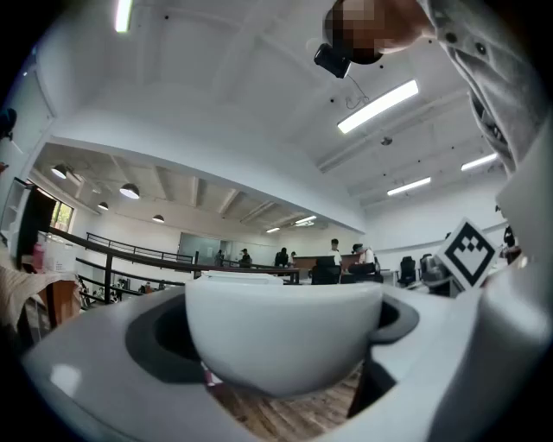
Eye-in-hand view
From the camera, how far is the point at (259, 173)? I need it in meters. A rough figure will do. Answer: It's about 2.1 m away.
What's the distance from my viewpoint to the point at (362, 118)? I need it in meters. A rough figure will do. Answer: Approximately 1.3 m.
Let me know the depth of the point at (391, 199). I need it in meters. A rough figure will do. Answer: 4.0 m, roughly.
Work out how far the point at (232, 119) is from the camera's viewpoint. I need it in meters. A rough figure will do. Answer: Around 1.9 m.
